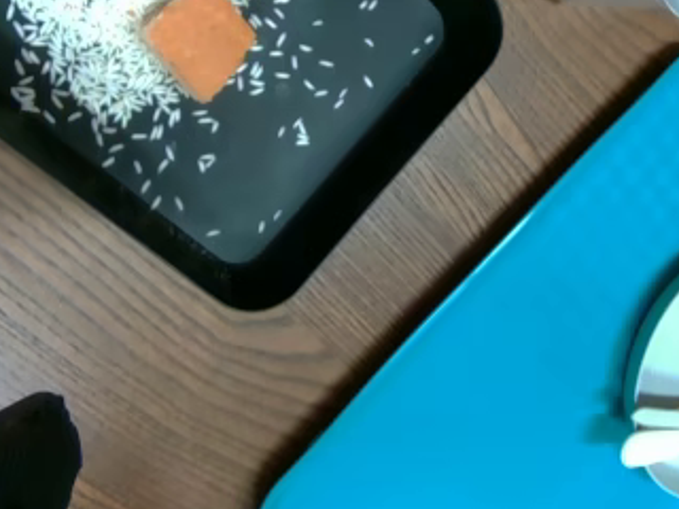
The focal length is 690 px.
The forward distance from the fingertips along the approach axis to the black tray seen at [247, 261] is 21.3 centimetres.
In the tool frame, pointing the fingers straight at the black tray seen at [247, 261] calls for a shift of 7.6 centimetres left and 10.8 centimetres down.
